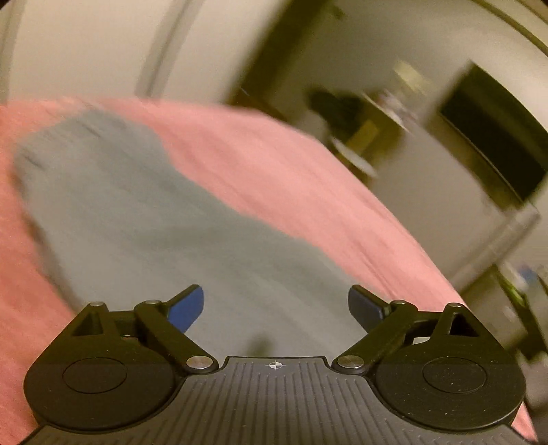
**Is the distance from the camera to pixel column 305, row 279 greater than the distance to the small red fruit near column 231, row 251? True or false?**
I don't see any small red fruit in this image.

